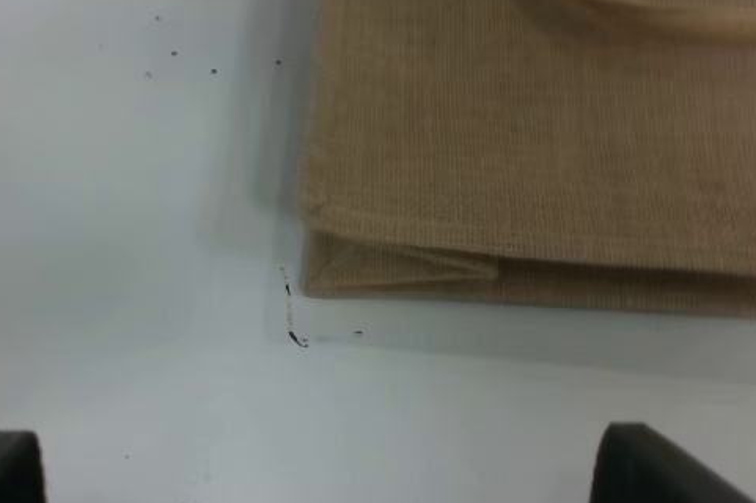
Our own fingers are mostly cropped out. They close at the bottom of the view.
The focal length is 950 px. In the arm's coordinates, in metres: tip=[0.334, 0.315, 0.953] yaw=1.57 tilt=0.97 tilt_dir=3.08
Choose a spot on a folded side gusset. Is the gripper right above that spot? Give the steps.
Folded side gusset: pixel (404, 266)
Going straight down, the gripper lands: below the picture
Offset right in the picture ≈ 0.054 m
Offset up in the picture ≈ 0.145 m
Picture right, in the arm's axes = (cos(yaw), sin(yaw)) = (cos(1.57), sin(1.57)) = (0.001, 1.000)
Picture up, in the arm's axes = (-sin(yaw), cos(yaw)) = (-1.000, 0.001)
Move = offset right × picture right + offset up × picture up = 0.054 × (0.001, 1.000) + 0.145 × (-1.000, 0.001) = (-0.145, 0.054) m
Goal = tip + move = (0.334, 0.315) + (-0.145, 0.054) = (0.189, 0.369) m
Distance to move = √((-0.145)² + 0.054²) = 0.155 m
Lined up (within 0.02 m)? 0.155 ≥ 0.02, so no
